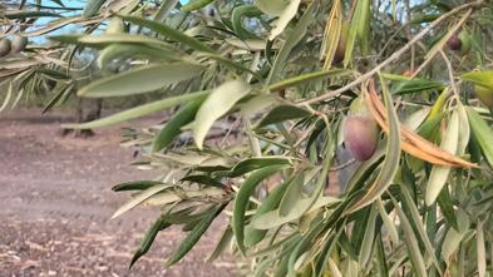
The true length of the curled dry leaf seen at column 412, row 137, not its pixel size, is 2.2 inches.
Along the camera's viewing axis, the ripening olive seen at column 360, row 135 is 15.8 inches out.
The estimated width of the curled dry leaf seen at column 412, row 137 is 0.3 inches.
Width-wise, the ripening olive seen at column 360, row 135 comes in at 0.8 inches.
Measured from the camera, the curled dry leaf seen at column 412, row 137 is 16.3 inches away.
